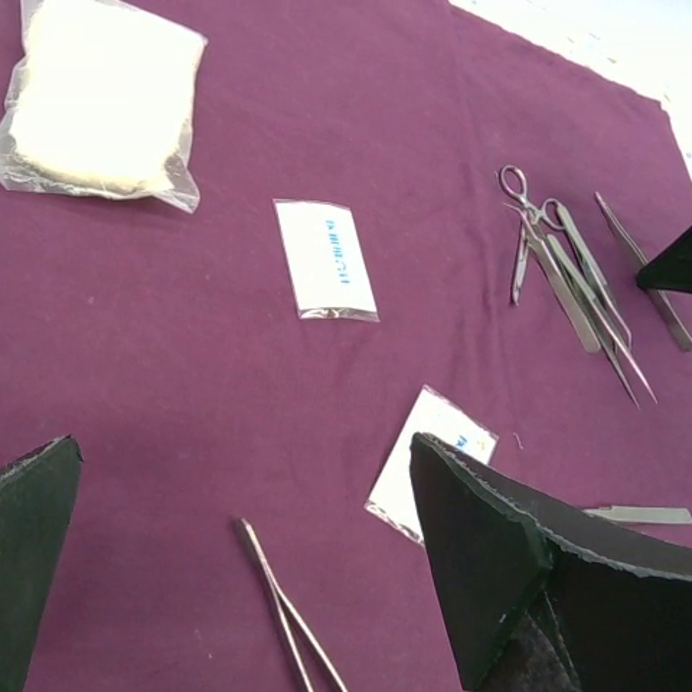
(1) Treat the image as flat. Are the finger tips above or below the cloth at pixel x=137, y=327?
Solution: below
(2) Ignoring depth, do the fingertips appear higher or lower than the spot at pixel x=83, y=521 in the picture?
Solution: higher
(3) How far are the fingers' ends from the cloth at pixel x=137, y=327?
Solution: 11.2 centimeters
